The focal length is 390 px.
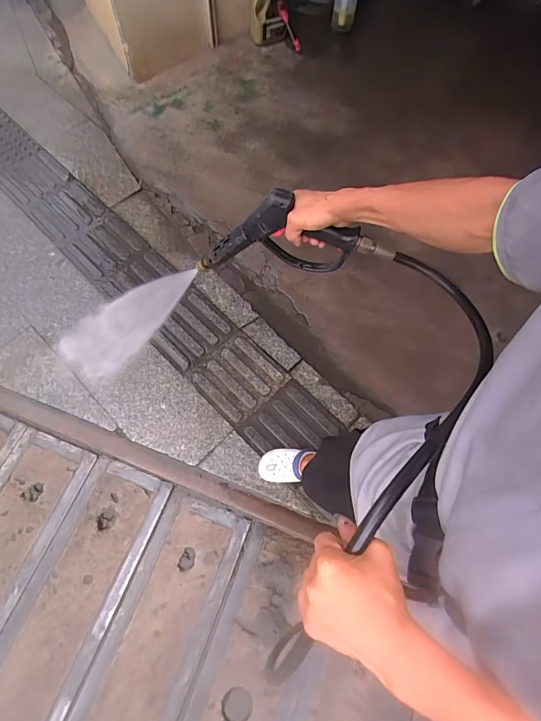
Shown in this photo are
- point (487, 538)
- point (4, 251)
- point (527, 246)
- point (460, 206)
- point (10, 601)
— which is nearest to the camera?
point (487, 538)

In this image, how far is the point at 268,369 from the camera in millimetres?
1484

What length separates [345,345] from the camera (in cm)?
150.7

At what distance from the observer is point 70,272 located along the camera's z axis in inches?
62.40

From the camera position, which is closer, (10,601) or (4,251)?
(10,601)

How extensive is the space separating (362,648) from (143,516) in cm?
111.6

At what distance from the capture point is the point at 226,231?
1651mm

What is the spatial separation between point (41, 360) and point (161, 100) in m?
1.159

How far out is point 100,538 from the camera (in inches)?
49.91

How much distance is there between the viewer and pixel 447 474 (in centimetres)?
39.3

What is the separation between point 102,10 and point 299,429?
65.04 inches

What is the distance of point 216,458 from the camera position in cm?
137.4

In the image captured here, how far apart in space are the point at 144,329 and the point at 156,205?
81.0cm

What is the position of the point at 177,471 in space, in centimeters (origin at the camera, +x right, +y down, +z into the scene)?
(-32.1, 38.3, 135.4)

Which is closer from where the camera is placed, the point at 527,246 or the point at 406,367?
the point at 527,246

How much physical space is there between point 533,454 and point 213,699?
51.96 inches

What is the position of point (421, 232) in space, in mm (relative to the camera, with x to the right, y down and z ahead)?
(200, -169, 519)

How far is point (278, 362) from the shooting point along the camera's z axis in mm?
1496

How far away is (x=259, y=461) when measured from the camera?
131.4cm

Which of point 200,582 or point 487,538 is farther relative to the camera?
point 200,582

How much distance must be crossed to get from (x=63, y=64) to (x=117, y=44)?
18.04 inches

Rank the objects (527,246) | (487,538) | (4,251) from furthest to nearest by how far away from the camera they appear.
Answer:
(4,251) > (527,246) > (487,538)

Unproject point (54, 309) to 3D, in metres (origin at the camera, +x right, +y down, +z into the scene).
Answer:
(-0.850, -0.199, 1.545)
